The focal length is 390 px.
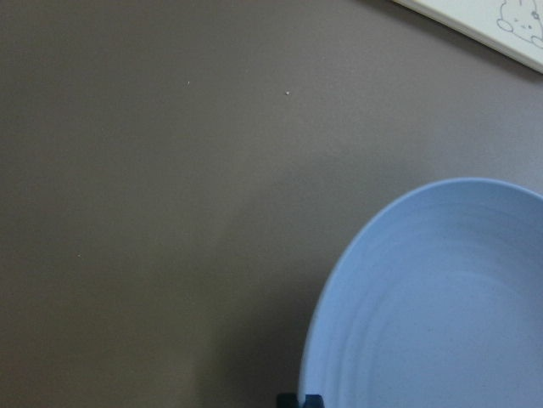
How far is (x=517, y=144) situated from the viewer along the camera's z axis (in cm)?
32.6

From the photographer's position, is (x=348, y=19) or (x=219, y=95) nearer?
(x=219, y=95)

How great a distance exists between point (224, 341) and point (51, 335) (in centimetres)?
8.4

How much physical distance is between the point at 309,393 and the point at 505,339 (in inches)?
4.94

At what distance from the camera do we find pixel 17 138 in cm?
20.6

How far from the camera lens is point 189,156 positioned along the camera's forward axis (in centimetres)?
23.4

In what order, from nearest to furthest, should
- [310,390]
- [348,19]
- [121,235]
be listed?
[310,390], [121,235], [348,19]

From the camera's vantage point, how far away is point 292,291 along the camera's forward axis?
23.1 cm

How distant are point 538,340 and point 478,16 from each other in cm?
28.1

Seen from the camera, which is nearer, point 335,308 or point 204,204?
point 335,308

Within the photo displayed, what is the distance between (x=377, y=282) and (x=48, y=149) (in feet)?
0.614

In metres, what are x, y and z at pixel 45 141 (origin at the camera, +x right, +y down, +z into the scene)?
(-0.121, -0.035, 0.210)

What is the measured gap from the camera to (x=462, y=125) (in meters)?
0.312

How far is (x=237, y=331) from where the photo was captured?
0.215m

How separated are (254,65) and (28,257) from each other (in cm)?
17.6

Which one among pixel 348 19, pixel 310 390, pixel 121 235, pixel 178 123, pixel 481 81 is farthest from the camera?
pixel 481 81

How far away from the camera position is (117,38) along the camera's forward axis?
0.788 ft

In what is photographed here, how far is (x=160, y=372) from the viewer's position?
19.8 centimetres

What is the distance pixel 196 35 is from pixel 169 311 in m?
0.175

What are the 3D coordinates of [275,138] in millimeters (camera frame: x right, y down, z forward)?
(2, -44, 256)

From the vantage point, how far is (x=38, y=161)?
0.207m

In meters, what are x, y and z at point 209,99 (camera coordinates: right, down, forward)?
(-0.039, -0.067, 0.248)

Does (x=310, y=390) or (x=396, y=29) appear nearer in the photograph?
(x=310, y=390)
